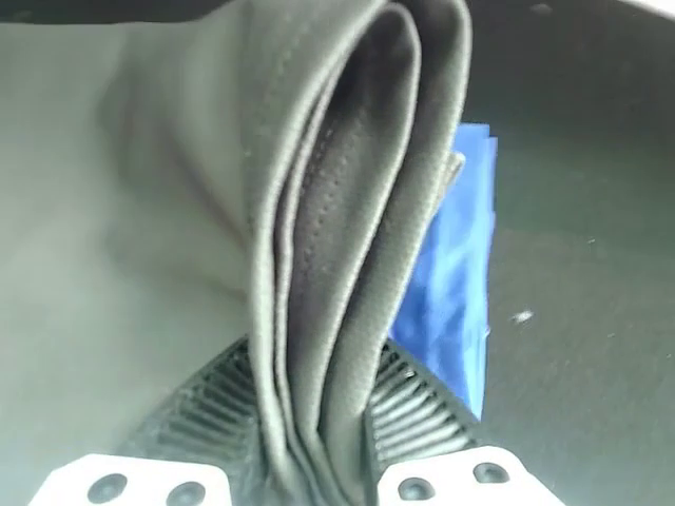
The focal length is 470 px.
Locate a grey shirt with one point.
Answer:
[317,211]

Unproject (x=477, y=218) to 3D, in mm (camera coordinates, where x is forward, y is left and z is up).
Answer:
(170, -47, 12)

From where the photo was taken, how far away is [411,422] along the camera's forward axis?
0.250 ft

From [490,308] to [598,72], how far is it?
168 mm

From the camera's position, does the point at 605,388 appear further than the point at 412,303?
Yes

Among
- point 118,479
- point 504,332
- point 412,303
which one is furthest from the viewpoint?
point 504,332

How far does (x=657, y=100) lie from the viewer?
305 millimetres

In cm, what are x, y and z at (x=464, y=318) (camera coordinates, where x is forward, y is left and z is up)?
(16.3, -4.0, -2.2)

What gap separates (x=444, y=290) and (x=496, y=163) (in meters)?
0.122

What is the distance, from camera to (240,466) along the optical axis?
68 mm

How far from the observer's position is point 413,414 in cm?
7.8

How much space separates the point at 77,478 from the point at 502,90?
26.6 cm

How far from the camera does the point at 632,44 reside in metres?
0.305

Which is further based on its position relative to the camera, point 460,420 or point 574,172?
point 574,172

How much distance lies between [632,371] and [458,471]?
255 millimetres

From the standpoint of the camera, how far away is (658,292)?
0.930 feet

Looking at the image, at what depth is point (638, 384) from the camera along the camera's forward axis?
0.884ft

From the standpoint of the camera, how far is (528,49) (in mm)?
277
